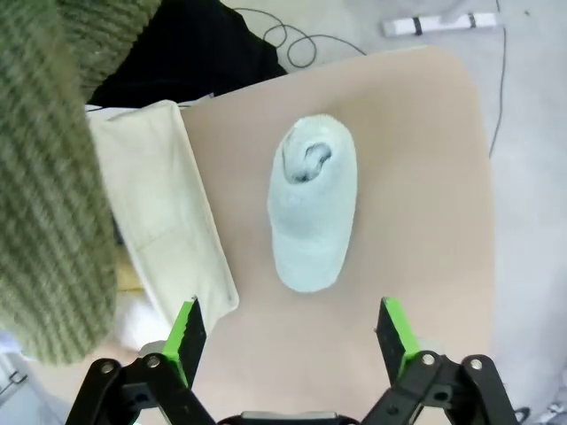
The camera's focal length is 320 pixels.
**Question:** camera to the spot at pixel (538, 362) longer than camera to the spot at pixel (447, 112)? Reply YES or NO.
**Answer:** YES.

**Question:** Quick one: depth of the spot at pixel (236, 341)? Roughly is fine. Tell me briefly.
**Answer:** The z-distance from the camera to the spot at pixel (236, 341) is 44 centimeters.

**Question:** Depth to the spot at pixel (230, 151), please. Roughly is fine. Tell me briefly.
**Answer:** The camera is separated from the spot at pixel (230, 151) by 36 centimeters.

